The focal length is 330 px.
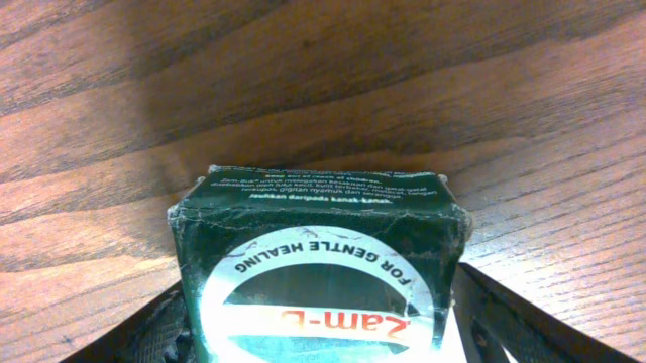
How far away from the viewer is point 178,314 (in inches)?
3.14

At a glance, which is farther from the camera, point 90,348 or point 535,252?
point 535,252

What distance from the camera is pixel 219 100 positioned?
84mm

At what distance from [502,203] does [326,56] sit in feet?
0.20

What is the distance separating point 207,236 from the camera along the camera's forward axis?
2.73 inches

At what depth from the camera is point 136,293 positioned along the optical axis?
0.11 m

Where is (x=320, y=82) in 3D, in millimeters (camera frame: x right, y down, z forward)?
(0, -24, 81)

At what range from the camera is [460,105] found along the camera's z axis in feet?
0.27

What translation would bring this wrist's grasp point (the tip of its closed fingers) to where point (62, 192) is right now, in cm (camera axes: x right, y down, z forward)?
(-7.6, -3.1, 0.1)

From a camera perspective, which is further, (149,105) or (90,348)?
(149,105)

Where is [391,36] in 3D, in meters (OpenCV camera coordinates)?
(0.017, -0.034, 0.076)

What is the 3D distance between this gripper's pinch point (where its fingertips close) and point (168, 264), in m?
0.05

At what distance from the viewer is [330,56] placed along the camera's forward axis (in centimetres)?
7.9

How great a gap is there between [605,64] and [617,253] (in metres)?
0.06

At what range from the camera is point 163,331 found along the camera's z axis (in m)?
0.07

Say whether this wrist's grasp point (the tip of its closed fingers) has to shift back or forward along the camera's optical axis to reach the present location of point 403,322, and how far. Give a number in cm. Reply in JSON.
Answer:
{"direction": "back", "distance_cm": 2.0}

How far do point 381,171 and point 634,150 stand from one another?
65mm

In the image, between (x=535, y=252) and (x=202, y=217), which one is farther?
(x=535, y=252)

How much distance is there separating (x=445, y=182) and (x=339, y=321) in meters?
0.04

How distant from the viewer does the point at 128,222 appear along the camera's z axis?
3.87 inches

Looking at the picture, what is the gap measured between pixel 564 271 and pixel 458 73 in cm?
7.0

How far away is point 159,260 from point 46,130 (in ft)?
0.16

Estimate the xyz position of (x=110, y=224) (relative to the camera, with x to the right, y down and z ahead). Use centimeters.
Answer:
(-6.4, 1.4, 9.9)

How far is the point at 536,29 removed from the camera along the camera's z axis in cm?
7.4

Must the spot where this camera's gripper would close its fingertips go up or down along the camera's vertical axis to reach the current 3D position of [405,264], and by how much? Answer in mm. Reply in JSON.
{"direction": "up", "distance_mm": 17}
